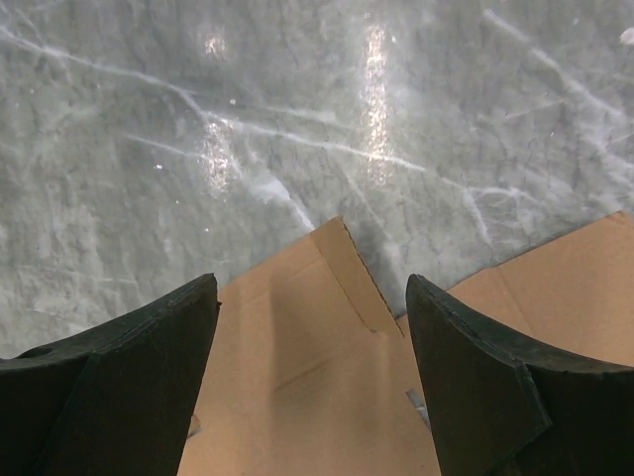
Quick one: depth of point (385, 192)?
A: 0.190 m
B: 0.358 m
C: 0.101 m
A
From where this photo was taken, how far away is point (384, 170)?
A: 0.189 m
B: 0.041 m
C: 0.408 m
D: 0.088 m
A
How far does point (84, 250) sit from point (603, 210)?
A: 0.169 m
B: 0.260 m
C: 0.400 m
B
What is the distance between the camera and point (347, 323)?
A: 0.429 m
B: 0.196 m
B
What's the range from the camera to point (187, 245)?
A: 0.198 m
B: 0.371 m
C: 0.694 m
A
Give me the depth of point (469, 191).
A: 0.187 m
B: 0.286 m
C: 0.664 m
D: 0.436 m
A
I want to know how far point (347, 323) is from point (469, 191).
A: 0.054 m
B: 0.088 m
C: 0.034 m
B
